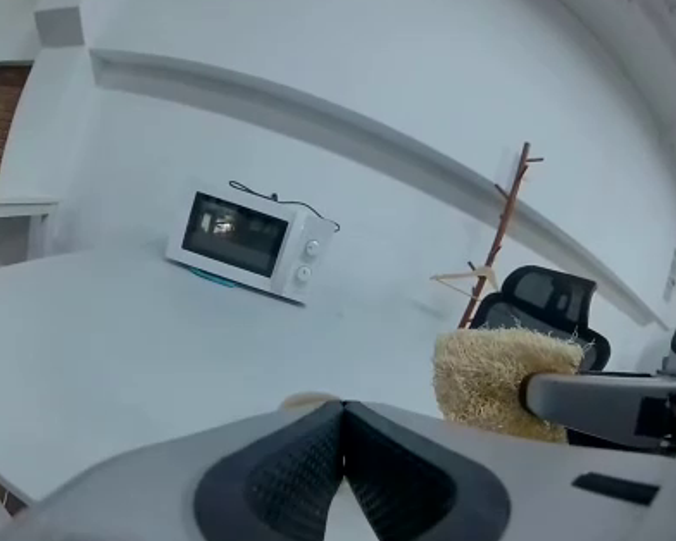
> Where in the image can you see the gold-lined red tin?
Not in the image
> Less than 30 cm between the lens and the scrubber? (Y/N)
Y
